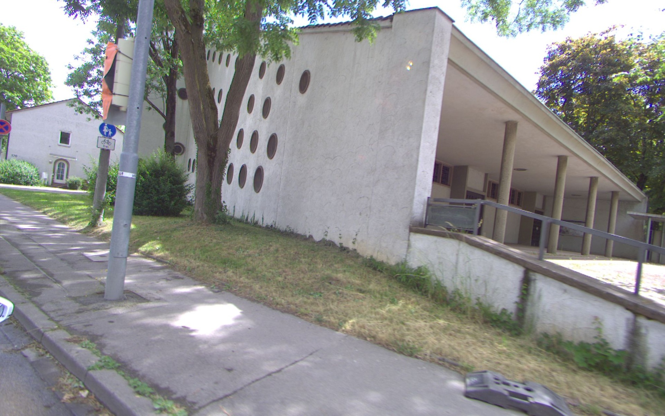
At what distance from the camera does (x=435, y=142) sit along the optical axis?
237 inches

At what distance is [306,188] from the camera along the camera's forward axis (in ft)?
31.2

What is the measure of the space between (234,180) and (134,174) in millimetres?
11679

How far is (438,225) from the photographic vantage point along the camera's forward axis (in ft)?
18.7

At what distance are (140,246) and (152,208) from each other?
4.77 meters

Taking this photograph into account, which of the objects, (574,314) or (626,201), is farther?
(626,201)

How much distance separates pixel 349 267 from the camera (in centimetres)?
612

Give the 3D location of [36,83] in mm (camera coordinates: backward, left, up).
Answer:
(-43061, 37420, 16226)

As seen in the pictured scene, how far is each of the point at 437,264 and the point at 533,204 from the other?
70.3ft

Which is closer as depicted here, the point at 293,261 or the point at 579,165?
the point at 293,261

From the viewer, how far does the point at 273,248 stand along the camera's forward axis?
22.9ft

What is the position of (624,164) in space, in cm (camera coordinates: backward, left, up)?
(-2310, -1965, 346)

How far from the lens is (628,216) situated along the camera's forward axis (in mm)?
21903

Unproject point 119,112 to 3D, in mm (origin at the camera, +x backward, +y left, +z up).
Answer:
(-4518, 2833, 1331)

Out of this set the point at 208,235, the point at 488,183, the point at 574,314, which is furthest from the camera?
the point at 488,183

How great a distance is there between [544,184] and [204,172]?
18458 mm

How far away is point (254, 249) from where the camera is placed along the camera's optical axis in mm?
6907

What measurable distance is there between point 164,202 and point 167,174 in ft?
3.17

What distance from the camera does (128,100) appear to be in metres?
4.12

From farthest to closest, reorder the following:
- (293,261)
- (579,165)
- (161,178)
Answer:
(579,165) → (161,178) → (293,261)

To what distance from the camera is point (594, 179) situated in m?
15.7

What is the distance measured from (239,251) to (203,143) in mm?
3777

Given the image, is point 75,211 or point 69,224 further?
point 75,211
